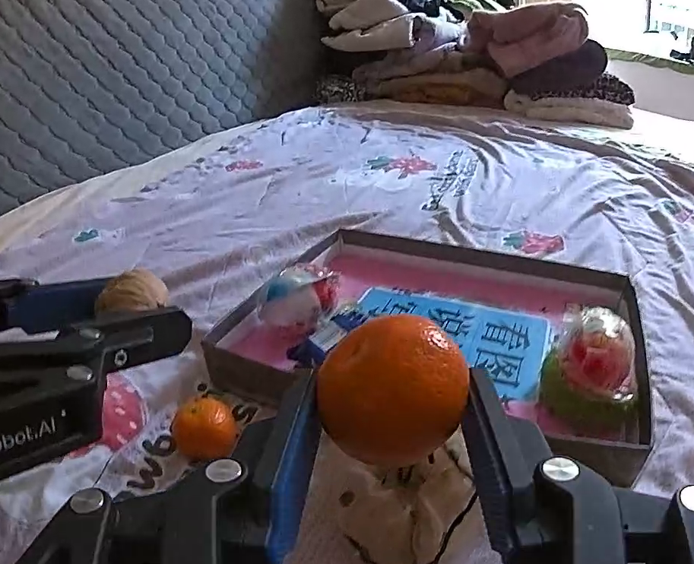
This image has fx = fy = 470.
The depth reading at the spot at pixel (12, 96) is sixty-one centimetres.
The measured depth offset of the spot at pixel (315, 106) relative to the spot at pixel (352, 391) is one hundred thirty-one centimetres.
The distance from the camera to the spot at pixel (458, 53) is one hundred twenty-eight centimetres.
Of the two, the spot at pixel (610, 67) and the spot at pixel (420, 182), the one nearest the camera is the spot at pixel (420, 182).
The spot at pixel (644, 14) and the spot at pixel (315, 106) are two hundred seventy-eight centimetres apart.
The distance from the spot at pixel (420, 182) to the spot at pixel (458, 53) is eighty-six centimetres.
